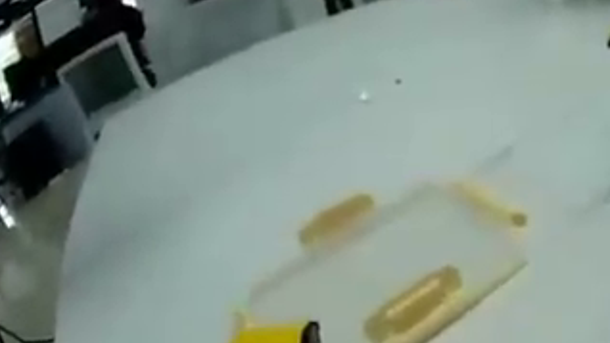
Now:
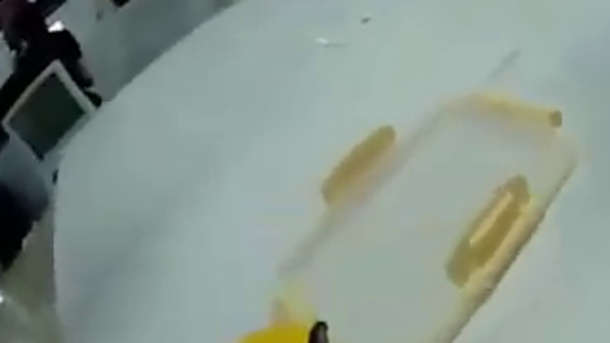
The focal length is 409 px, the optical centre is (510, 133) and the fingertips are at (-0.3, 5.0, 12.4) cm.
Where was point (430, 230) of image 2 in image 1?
[371, 290]
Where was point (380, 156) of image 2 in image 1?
[357, 217]
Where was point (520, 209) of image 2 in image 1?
[447, 295]
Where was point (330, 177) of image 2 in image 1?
[309, 225]
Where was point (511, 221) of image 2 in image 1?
[435, 303]
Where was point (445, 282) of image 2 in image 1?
[363, 339]
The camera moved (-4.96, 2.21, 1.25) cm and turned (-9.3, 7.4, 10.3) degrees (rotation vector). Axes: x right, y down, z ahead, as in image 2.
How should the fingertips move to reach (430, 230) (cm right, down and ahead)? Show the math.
In image 1: (371, 290)
Lens distortion: too large to triangulate
Depth by eye ≈ 21.1 cm
Right of the camera ≈ -4.3 cm
Down from the camera ≈ 5.2 cm
Offset = (right, down, depth) - fingertips = (-4.3, 5.2, 21.1) - (-0.3, 5.0, 12.4) = (-4.0, 0.2, 8.7) cm
Between the fingers? no
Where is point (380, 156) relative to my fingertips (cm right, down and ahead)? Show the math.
In image 1: (357, 217)
Lens distortion: too large to triangulate
Depth by eye ≈ 23.3 cm
Right of the camera ≈ -7.7 cm
Down from the camera ≈ 1.3 cm
Offset = (right, down, depth) - fingertips = (-7.7, 1.3, 23.3) - (-0.3, 5.0, 12.4) = (-7.4, -3.7, 10.9) cm
Between the fingers? no
